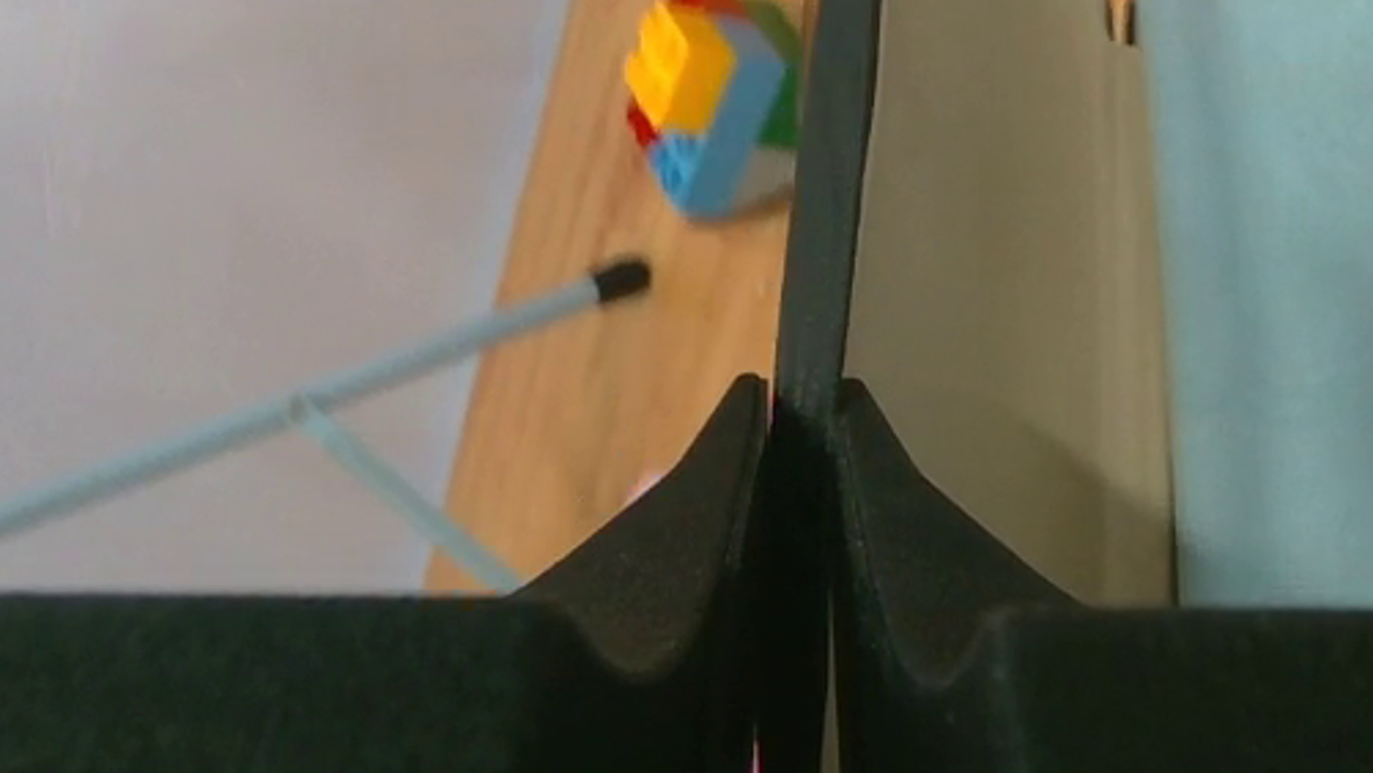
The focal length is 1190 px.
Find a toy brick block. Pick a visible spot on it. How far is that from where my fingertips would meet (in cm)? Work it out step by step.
Where the fingertips would meet: at (796, 398), depth ≈ 14.9 cm
Toy brick block: at (681, 67), depth ≈ 39.0 cm
Ahead = object depth − fingertip depth = 39.0 − 14.9 = 24.1 cm
Right of the fingertips ≈ -3.9 cm
Down from the fingertips ≈ -7.9 cm
Total distance = √(ahead² + right² + down²) = √(24.1² + (-3.9)² + (-7.9)²) = 25.7 cm
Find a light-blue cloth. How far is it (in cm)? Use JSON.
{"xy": [1341, 226], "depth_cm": 17.0}
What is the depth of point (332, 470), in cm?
75.5
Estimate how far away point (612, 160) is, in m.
0.59
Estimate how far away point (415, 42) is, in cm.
66.0
